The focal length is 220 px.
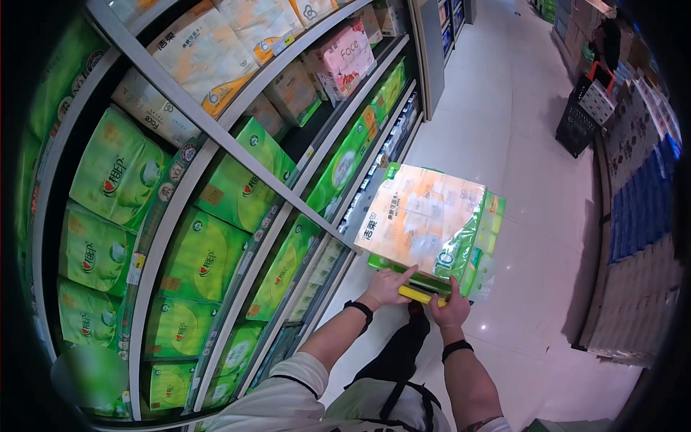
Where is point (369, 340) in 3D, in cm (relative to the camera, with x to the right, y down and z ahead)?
(10.9, 79.2, 118.7)

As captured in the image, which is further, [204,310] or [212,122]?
[204,310]

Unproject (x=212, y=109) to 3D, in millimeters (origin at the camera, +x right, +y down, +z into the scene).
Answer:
(-332, -241, 412)

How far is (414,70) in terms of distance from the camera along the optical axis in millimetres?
1228

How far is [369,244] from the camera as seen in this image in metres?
0.592

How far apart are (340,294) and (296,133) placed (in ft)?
3.279

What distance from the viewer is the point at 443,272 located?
1.621 ft

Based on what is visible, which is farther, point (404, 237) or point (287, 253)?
point (287, 253)

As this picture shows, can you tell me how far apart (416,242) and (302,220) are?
0.513 m

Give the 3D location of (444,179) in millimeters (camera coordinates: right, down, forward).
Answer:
(260, -88, 581)

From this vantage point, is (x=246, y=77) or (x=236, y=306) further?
(x=236, y=306)

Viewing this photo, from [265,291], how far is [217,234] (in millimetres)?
389

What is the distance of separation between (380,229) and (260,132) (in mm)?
429

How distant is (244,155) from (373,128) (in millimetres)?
809

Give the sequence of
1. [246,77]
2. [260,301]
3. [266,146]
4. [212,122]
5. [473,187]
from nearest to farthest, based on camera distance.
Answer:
1. [212,122]
2. [246,77]
3. [473,187]
4. [266,146]
5. [260,301]

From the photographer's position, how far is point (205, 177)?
0.448m

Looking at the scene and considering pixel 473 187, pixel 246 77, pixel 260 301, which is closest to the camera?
pixel 246 77

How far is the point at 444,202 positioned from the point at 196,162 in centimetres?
62.2

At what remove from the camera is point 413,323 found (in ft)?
3.634

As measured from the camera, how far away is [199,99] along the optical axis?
0.370m

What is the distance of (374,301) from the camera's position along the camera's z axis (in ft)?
1.664

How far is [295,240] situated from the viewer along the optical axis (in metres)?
0.904

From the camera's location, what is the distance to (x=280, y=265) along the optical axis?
864mm
